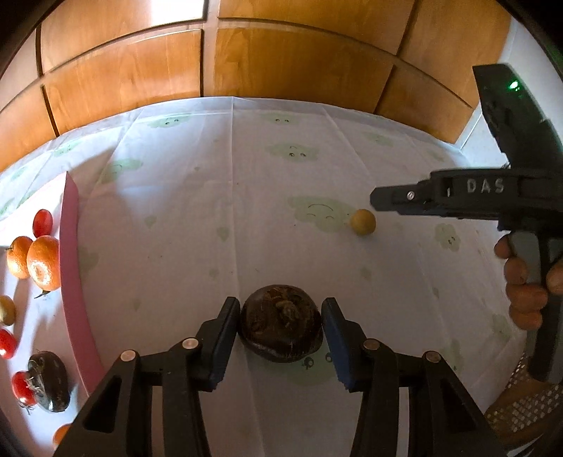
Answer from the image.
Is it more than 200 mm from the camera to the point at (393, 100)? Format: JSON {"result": true}
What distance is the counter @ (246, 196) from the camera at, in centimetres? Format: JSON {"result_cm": 18.8}
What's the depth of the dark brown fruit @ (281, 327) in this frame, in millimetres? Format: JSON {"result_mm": 96}
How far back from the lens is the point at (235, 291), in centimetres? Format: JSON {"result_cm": 13.9}
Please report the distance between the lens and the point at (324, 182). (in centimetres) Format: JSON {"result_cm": 21.9}
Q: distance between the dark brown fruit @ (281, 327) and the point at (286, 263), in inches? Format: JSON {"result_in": 2.6}
